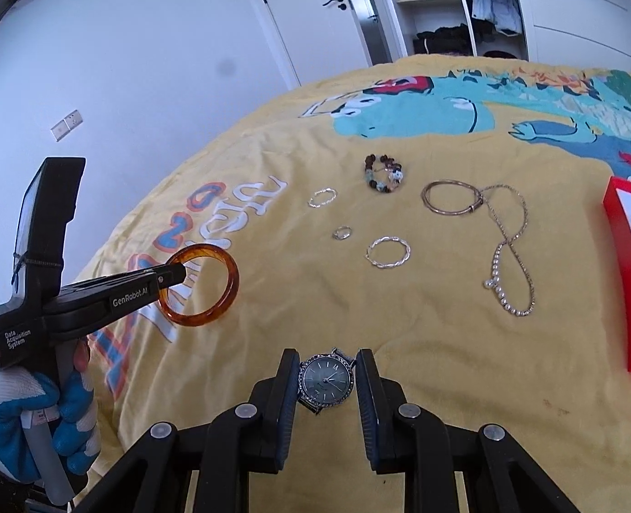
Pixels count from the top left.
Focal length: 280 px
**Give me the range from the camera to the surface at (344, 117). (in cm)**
Around 54.9cm.

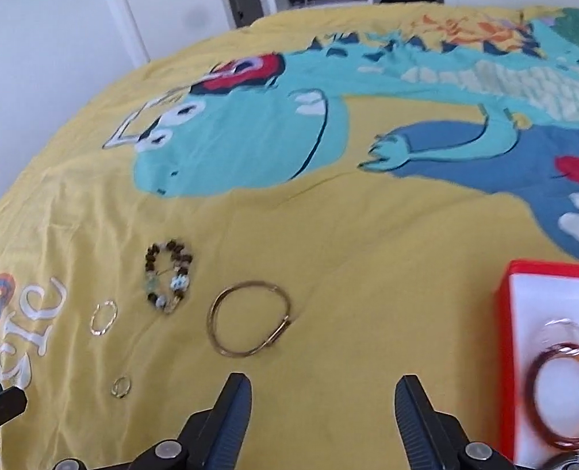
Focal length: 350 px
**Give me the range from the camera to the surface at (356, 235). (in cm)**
Around 29.9cm.

